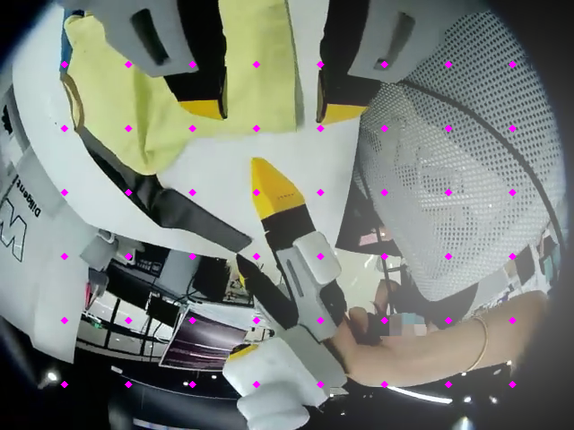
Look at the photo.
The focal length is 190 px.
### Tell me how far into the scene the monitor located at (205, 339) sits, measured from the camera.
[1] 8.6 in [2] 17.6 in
2

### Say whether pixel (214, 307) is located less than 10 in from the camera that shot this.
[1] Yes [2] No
2

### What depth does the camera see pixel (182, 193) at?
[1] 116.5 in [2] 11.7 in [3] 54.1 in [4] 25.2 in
2

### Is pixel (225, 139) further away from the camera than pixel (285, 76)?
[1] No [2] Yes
2

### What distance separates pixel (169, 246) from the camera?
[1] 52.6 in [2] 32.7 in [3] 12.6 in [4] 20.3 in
4

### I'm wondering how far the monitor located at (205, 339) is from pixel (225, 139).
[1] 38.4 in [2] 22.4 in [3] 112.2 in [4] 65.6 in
2

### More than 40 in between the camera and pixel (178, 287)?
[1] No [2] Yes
2

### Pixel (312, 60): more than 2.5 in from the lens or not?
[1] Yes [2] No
1

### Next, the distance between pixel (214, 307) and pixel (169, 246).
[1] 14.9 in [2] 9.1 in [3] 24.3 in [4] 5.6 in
2

